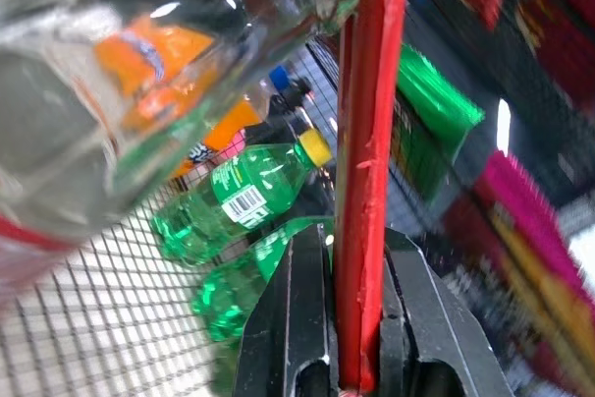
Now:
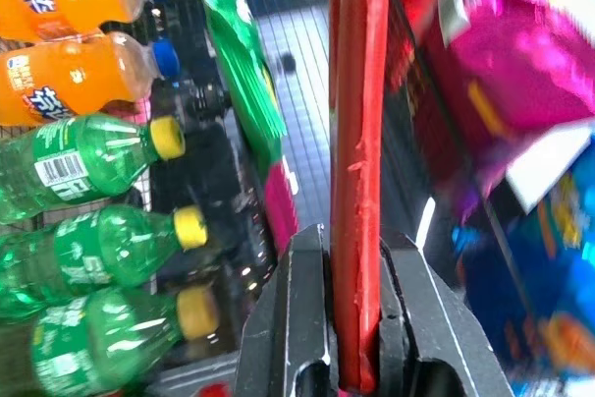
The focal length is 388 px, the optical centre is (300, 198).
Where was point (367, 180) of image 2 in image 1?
moved
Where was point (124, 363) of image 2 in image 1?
hidden
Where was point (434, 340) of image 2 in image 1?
on the gripper
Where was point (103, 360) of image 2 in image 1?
hidden
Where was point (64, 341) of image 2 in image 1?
hidden
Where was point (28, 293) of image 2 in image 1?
hidden
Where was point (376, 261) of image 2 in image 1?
on the gripper
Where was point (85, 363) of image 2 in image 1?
hidden
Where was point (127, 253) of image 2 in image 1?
hidden
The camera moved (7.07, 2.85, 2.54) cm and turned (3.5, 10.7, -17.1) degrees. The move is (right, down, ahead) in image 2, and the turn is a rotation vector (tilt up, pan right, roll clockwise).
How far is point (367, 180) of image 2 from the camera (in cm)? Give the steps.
Match in image 1: it moved, so can't triangulate
Depth by eye ≈ 5.8 cm
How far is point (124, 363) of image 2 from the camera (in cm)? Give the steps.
Match in image 1: hidden, so can't triangulate
Depth by eye ≈ 22.3 cm
